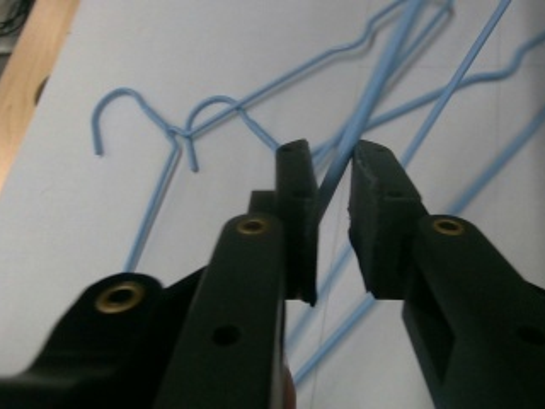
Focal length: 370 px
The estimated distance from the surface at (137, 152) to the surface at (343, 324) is 0.207 m.
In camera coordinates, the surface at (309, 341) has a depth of 0.216 m.
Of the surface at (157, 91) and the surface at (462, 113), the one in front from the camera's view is the surface at (462, 113).
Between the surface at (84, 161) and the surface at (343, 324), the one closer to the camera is the surface at (343, 324).
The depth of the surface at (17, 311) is 0.292 m.
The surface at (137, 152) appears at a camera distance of 0.305 m.
